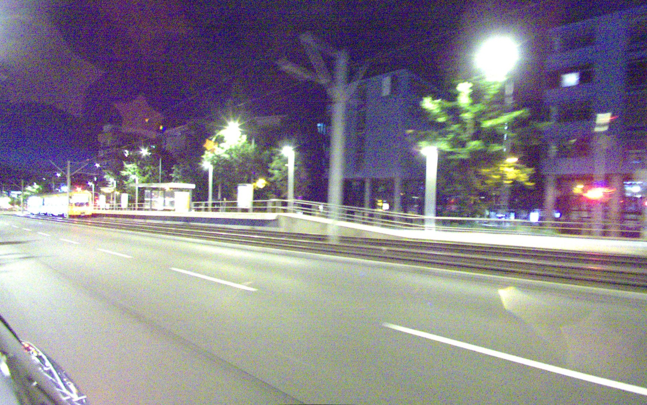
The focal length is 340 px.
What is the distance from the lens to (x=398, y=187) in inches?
1799

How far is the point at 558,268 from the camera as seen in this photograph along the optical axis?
759cm

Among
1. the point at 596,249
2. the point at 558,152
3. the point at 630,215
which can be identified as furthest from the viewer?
the point at 558,152

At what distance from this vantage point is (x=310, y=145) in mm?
71322

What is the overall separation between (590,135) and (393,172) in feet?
68.7

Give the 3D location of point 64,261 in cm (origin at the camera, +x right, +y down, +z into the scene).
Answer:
(-724, 167, 959)

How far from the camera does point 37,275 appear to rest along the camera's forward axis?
756cm

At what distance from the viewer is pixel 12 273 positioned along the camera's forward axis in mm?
7875

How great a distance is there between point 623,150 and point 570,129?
172 inches

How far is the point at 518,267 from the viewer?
8.01m

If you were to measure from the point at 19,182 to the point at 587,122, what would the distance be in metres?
95.7

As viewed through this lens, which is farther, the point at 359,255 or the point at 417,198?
the point at 417,198

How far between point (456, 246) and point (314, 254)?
5.72 m

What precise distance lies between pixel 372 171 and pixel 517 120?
24.0m

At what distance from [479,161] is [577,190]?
58.1 ft

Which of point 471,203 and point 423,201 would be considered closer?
point 471,203

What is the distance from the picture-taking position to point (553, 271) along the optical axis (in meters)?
7.54

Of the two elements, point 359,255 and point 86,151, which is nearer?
point 359,255

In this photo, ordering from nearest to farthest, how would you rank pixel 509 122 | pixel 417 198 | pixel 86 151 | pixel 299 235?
1. pixel 299 235
2. pixel 509 122
3. pixel 86 151
4. pixel 417 198

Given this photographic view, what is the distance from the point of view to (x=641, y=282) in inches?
220

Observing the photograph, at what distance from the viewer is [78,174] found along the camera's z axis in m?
44.4

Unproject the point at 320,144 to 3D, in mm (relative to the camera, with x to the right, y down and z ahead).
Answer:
(524, -12796, 77657)

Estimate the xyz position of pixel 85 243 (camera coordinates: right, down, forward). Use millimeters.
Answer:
(-10053, 1765, 14511)
